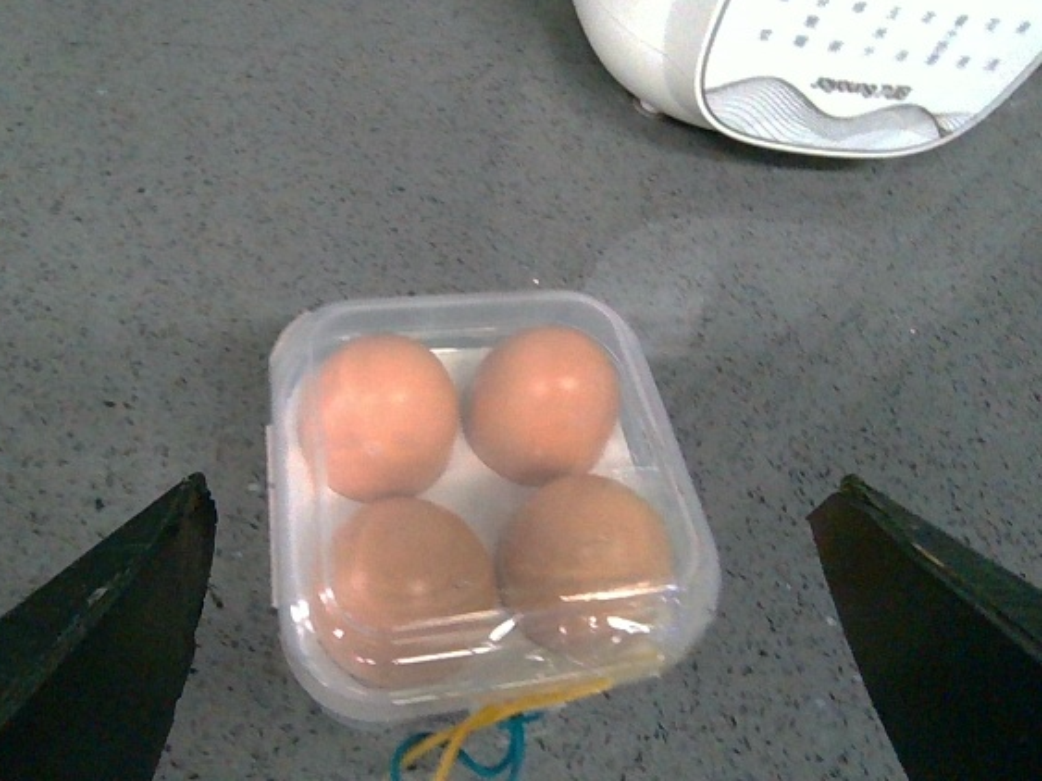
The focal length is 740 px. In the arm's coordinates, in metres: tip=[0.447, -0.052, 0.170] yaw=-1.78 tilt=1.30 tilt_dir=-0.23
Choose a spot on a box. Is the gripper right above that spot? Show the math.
Box: at (382, 669)
Spot straight below the gripper: (448, 693)
Offset right in the picture ≈ -0.014 m
Offset up in the picture ≈ 0.004 m
Picture right, in the arm's axes = (cos(yaw), sin(yaw)) = (cos(-1.78), sin(-1.78)) = (-0.208, -0.978)
Picture up, in the arm's axes = (-sin(yaw), cos(yaw)) = (0.978, -0.208)
Move = offset right · picture right + offset up · picture up = -0.014 · (-0.208, -0.978) + 0.004 · (0.978, -0.208) = (0.007, 0.013) m
Target = tip + move = (0.447, -0.052) + (0.007, 0.013) = (0.454, -0.039) m
Distance to move = √(0.007² + 0.013²) = 0.015 m
Lined up (within 0.02 m)? 0.015 < 0.02, so yes
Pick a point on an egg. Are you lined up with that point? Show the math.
Egg: at (378, 424)
Spot straight below the gripper: (448, 693)
Offset right in the picture ≈ -0.019 m
Offset up in the picture ≈ 0.051 m
Picture right, in the arm's axes = (cos(yaw), sin(yaw)) = (cos(-1.78), sin(-1.78)) = (-0.208, -0.978)
Picture up, in the arm's axes = (-sin(yaw), cos(yaw)) = (0.978, -0.208)
Move = offset right · picture right + offset up · picture up = -0.019 · (-0.208, -0.978) + 0.051 · (0.978, -0.208) = (0.054, 0.008) m
Target = tip + move = (0.447, -0.052) + (0.054, 0.008) = (0.501, -0.044) m
Distance to move = √(0.054² + 0.008²) = 0.055 m
Lined up (within 0.02 m)? 0.055 ≥ 0.02, so no
